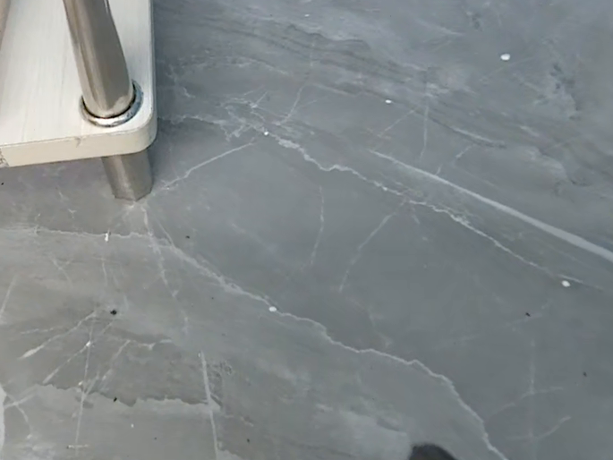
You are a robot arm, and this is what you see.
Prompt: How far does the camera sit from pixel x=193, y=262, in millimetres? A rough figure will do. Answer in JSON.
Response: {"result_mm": 309}

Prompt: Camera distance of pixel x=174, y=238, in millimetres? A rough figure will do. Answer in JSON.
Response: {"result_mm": 315}

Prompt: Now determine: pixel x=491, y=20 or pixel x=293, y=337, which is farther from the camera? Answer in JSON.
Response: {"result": "pixel x=491, y=20"}

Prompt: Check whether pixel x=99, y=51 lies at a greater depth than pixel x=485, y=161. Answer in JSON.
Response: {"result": false}

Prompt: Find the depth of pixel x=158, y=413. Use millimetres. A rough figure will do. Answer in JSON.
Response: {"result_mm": 273}

